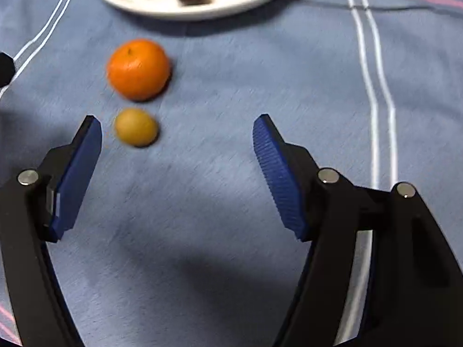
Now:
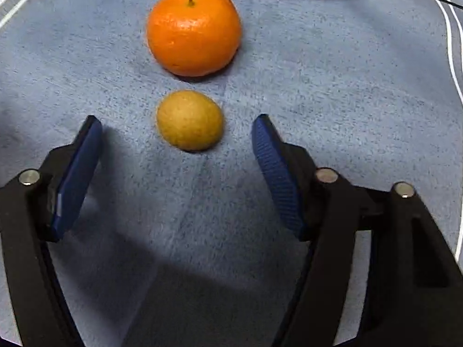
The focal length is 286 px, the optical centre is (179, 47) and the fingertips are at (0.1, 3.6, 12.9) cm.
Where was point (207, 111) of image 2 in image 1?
[141, 119]
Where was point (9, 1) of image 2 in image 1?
[20, 59]
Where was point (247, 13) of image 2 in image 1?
[180, 51]
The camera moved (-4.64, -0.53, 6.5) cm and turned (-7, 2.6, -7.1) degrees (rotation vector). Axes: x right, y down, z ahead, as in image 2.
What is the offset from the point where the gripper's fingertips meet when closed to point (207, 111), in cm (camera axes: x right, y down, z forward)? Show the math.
In image 1: (141, 119)
Lens distortion: small
With the camera's turn undone = (141, 119) rotated by (7, -2.6, 7.1) degrees = (122, 77)
Disparity in x = 122 - 207 = -85 px
Pixels from centre = 122 - 179 = -57 px
Depth = (focal length * move right - pixels from centre * move ahead) / disparity = (286 * (-4.64) - (-57) * 6.5) / (-85) = (-1327.04 - (-370.5)) / (-85) = -956.54 / (-85) = 11.3 cm
Right of the camera = (x - centre x) * depth / focal length = (207 - 179) * 11.3 / 286 = 1.1 cm
Down from the camera = (y - centre y) * depth / focal length = (111 - 47) * 11.3 / 286 = 2.5 cm
Offset = (right, down, depth) - fingertips = (1.1, 2.5, 11.3) - (0.1, 3.6, 12.9) = (1.0, -1.1, -1.6) cm
Would closing now pinch that exact spot? maybe
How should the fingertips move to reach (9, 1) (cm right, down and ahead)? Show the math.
In image 1: (20, 59)
Lens distortion: too large to triangulate
Depth ~ 17.9 cm
Right of the camera ~ -12.3 cm
Down from the camera ~ -3.4 cm
Offset = (right, down, depth) - fingertips = (-12.3, -3.4, 17.9) - (0.1, 3.6, 12.9) = (-12.4, -7.0, 5.0) cm
Would closing now pinch that exact spot? no
